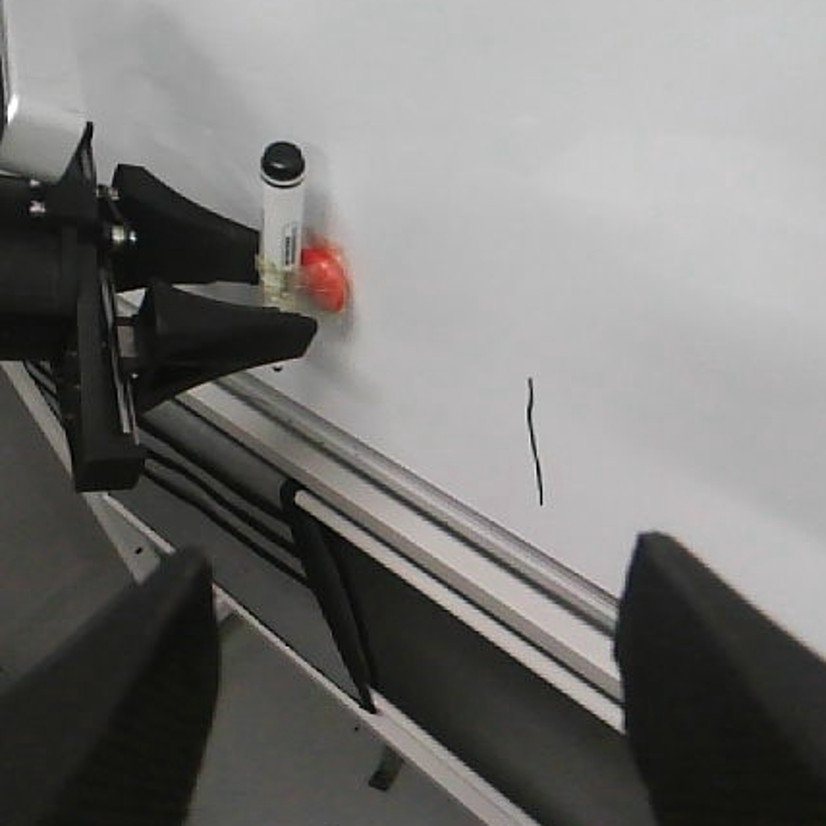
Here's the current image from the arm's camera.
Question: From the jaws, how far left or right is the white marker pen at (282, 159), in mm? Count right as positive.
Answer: -45

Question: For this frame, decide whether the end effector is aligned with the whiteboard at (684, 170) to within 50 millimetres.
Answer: no

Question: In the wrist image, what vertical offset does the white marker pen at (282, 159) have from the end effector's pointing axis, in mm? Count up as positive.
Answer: +21

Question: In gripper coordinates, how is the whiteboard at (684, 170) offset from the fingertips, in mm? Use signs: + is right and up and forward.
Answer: +64, +31, +132

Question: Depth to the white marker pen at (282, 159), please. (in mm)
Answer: 313

